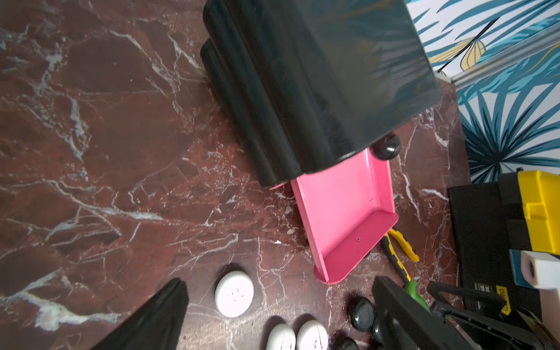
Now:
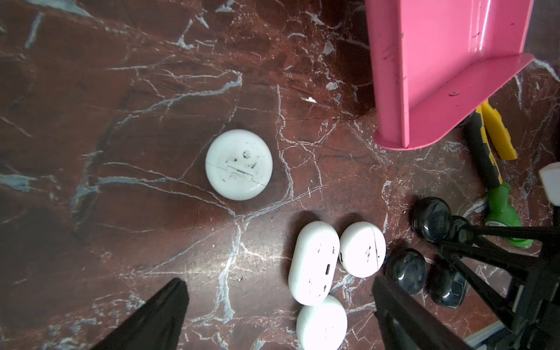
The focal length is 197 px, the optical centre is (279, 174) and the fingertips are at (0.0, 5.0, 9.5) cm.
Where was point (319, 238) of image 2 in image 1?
[282, 337]
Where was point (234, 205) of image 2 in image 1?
[229, 318]
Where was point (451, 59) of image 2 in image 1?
[355, 216]
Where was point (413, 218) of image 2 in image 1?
[348, 313]
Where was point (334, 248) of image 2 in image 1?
[291, 345]
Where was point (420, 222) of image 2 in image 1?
[352, 317]
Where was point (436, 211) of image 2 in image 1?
[362, 309]
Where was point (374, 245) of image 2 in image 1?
[319, 339]
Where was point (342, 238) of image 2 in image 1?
[298, 335]
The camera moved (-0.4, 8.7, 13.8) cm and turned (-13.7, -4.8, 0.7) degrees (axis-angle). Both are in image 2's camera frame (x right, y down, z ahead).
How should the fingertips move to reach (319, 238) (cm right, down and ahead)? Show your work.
In image 1: (282, 337)
Lens distortion: small, but non-square pixels can throw off triangulation
Depth ≈ 16.3 cm
Right of the camera ≈ 3.3 cm
Down from the camera ≈ 5.0 cm
Offset = (right, down, depth) − fingertips = (3.3, 5.0, 16.3) − (0.0, 5.0, 9.5) = (3.3, 0.0, 6.8) cm
Between the fingers? no
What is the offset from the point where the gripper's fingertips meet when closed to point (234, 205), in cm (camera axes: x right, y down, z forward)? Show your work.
In image 1: (229, 318)
Lens distortion: small, but non-square pixels can throw off triangulation
Depth ≈ 16.0 cm
Right of the camera = (x − centre x) × depth ÷ focal length = (234 − 279) × 16.0 ÷ 197 = -3.7 cm
Down from the camera = (y − centre y) × depth ÷ focal length = (205 − 174) × 16.0 ÷ 197 = 2.5 cm
Offset = (right, down, depth) − fingertips = (-3.7, 2.5, 16.0) − (0.0, 5.0, 9.5) = (-3.7, -2.5, 6.5) cm
Between the fingers? no
